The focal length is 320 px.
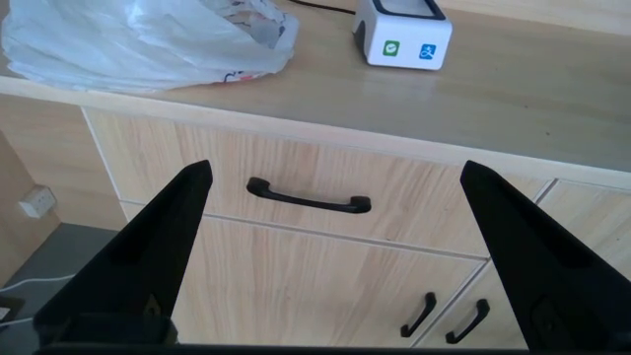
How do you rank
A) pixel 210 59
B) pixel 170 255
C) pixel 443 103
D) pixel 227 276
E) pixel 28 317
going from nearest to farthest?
pixel 170 255 → pixel 210 59 → pixel 443 103 → pixel 227 276 → pixel 28 317

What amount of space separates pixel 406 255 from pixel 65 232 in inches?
55.41

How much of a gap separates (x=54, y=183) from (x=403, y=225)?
129.2 cm

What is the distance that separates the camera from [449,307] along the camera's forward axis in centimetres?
45.8

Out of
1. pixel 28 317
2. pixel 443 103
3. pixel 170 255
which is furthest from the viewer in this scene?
pixel 28 317

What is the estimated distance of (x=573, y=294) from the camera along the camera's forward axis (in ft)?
0.249

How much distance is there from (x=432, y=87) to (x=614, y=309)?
1.041 feet

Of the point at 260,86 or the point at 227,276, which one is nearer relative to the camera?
the point at 260,86

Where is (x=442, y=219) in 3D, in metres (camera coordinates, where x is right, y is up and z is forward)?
(0.126, -0.036, 0.333)

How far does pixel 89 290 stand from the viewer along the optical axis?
7.0cm

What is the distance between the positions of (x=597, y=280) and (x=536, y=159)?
236mm

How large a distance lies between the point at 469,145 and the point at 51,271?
4.756 ft

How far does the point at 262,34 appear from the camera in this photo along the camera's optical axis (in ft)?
1.235

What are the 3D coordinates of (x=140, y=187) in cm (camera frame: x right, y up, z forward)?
(-19.1, -0.4, 35.0)

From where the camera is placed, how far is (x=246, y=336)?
593mm

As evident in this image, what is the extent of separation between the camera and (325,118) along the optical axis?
282 millimetres

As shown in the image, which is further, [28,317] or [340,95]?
[28,317]

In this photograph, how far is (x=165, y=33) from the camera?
0.232 m

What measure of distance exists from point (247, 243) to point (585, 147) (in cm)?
36.0

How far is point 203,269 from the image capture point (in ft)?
1.489

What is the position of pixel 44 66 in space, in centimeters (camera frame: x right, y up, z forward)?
(-22.0, 9.4, 26.0)

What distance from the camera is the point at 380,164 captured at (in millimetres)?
297

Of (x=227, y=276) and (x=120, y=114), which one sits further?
(x=227, y=276)
